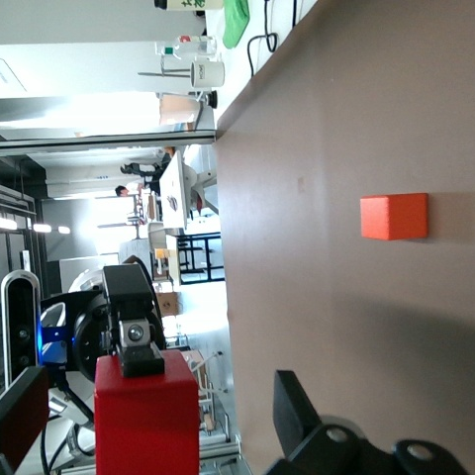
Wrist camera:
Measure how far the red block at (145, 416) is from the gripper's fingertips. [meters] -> 0.030
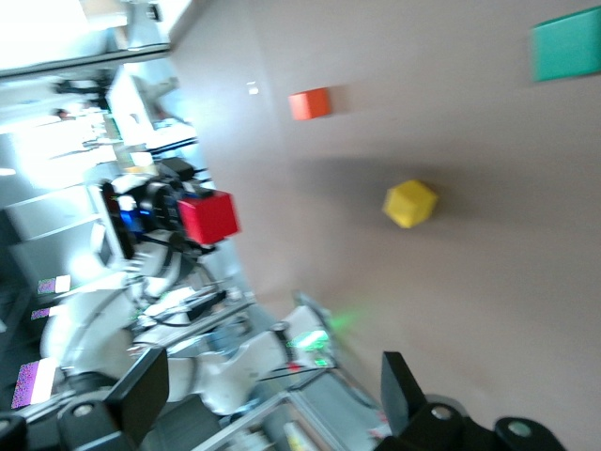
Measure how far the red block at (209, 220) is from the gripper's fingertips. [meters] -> 0.283
